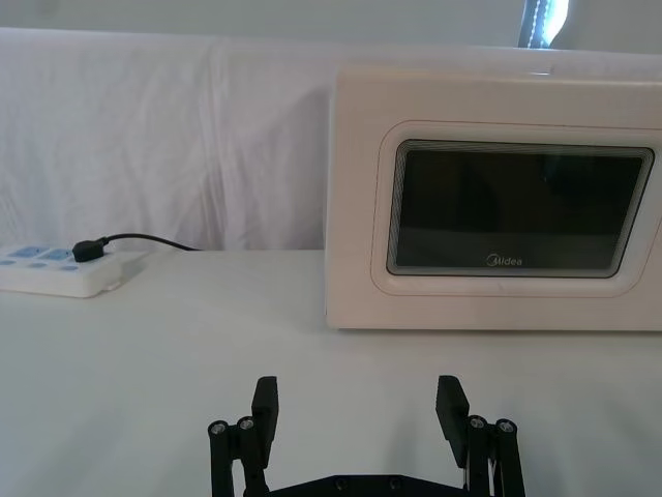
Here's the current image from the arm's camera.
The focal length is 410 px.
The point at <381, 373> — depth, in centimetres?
36.1
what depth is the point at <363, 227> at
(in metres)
0.361
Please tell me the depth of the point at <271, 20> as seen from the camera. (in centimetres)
76.3
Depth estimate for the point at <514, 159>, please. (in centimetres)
35.0
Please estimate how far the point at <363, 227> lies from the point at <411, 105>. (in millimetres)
108
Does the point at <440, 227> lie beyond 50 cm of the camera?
No.
